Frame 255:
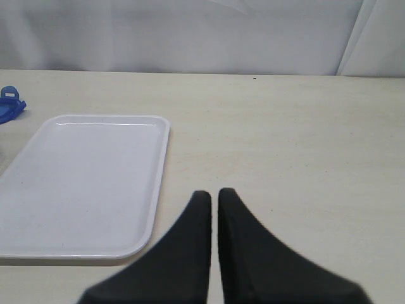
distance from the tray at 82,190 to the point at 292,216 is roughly 247 millimeters
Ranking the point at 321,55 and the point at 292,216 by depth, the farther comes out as the point at 321,55.
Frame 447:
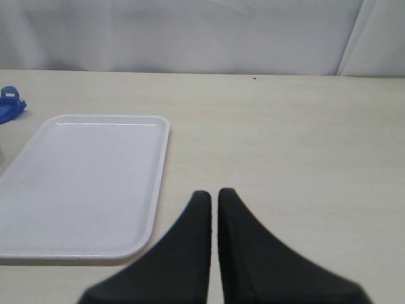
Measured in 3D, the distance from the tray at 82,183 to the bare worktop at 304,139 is 321 millimeters.
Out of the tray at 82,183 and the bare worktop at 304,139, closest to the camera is the tray.
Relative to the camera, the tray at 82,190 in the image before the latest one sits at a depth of 375 millimeters.
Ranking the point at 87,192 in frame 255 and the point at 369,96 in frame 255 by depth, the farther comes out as the point at 369,96 in frame 255.
